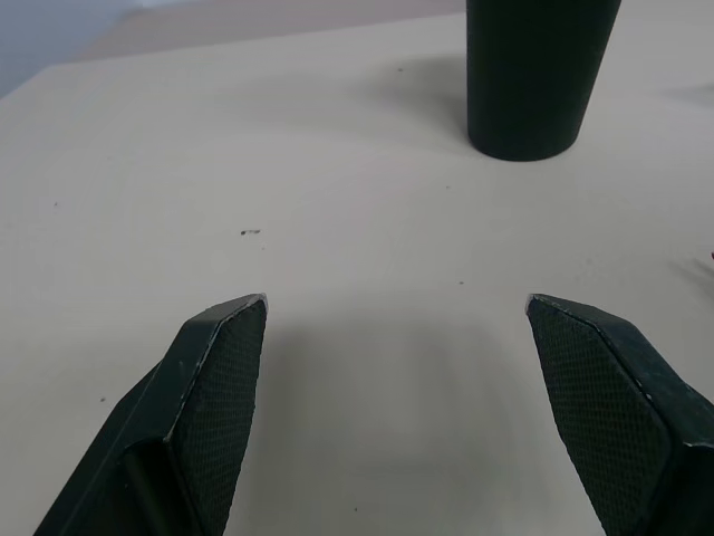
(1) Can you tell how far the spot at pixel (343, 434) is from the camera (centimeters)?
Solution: 12.5 centimetres
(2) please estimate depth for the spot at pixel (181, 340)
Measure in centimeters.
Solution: 7.3 centimetres
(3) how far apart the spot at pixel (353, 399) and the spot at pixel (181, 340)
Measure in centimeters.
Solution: 7.2 centimetres
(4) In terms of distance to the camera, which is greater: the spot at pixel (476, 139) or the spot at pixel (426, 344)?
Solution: The spot at pixel (476, 139)
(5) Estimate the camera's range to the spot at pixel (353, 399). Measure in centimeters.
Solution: 13.3 centimetres
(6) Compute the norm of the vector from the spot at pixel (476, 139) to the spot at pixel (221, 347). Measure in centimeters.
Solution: 20.7 centimetres
